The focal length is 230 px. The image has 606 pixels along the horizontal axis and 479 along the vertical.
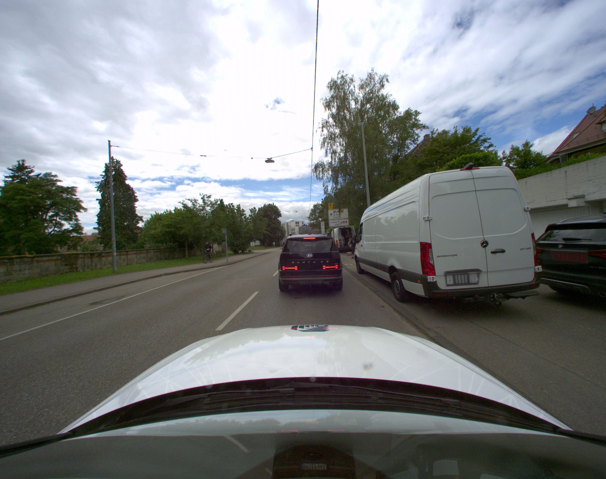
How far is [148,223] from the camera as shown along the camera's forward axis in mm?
29841

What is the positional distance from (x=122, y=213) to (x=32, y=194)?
1169 centimetres

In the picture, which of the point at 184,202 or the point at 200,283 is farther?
the point at 184,202

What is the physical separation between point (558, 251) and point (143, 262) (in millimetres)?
26912

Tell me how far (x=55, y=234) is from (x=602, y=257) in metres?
59.8

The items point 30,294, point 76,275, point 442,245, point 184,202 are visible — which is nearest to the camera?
point 442,245

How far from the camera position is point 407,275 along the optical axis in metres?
4.63

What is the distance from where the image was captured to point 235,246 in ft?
109

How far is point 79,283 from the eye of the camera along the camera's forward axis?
1134cm

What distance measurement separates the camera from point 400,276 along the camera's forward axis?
492 centimetres

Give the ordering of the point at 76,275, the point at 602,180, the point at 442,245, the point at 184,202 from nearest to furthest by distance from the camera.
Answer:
the point at 442,245
the point at 602,180
the point at 76,275
the point at 184,202

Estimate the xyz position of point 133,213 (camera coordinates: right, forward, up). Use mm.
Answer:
(-33625, 46239, 5132)

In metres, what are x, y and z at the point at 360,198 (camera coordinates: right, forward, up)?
(5.15, 20.07, 3.59)

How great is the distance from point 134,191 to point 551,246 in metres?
59.8

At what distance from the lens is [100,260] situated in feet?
56.6

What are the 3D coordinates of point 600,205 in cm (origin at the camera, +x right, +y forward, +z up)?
(1001, 749, 114)

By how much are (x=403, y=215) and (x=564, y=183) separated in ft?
26.6

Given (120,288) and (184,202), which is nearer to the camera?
(120,288)

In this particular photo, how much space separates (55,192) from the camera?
36.7m

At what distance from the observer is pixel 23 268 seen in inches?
492

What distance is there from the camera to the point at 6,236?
108 ft

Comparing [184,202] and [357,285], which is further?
[184,202]

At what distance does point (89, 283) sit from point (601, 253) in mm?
16981
